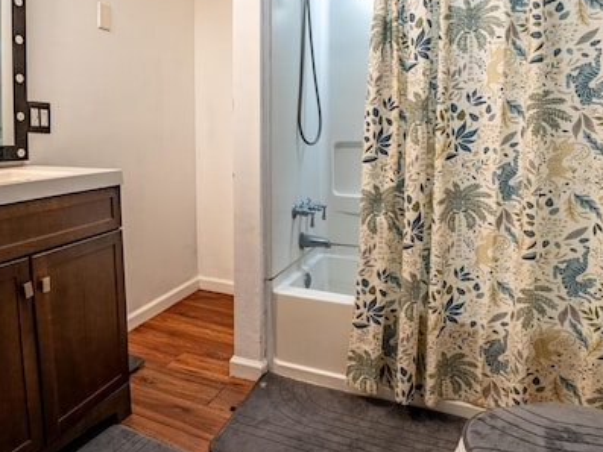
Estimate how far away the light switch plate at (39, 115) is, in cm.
188.5
